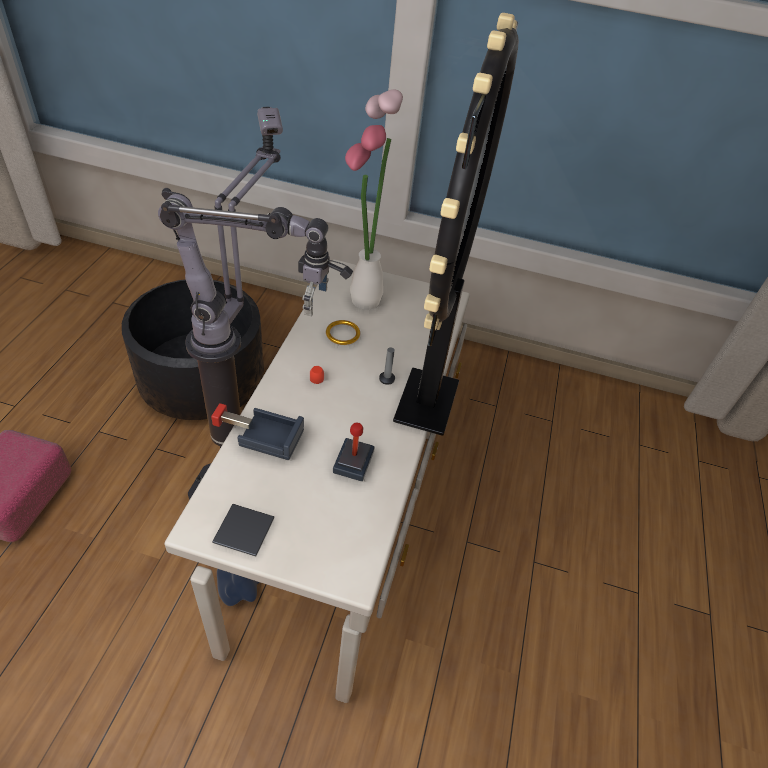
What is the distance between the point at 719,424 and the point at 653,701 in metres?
1.363

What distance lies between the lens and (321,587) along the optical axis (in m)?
1.548

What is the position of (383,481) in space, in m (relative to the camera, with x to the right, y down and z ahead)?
(-0.001, 0.273, 1.776)

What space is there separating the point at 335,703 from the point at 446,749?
0.392m

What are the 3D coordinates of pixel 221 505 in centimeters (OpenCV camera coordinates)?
(-43.0, 32.1, 167.8)

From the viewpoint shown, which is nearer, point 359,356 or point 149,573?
point 359,356

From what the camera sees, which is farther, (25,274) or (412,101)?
(25,274)

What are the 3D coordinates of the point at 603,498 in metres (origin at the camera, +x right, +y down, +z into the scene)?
(0.975, 0.509, 2.818)

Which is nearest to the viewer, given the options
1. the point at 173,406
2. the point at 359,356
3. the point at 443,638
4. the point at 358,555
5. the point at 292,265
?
the point at 358,555

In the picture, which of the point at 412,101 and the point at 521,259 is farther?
the point at 521,259

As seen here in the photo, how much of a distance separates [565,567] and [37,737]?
6.393ft

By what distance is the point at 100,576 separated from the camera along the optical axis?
93.26 inches

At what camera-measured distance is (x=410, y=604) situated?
2.404 metres

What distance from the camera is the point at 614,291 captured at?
9.480ft

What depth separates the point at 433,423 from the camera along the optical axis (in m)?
1.918

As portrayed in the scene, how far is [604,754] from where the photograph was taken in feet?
6.924

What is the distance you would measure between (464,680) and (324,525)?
0.983 metres

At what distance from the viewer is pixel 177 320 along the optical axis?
3.168 m

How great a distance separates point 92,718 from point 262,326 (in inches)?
76.55

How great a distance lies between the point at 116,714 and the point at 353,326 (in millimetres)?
1489

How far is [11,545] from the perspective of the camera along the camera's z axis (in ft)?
7.940

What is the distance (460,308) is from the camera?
2.325 meters

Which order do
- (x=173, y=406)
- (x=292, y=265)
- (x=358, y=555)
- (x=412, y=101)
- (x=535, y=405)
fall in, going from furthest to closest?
(x=292, y=265), (x=535, y=405), (x=173, y=406), (x=412, y=101), (x=358, y=555)
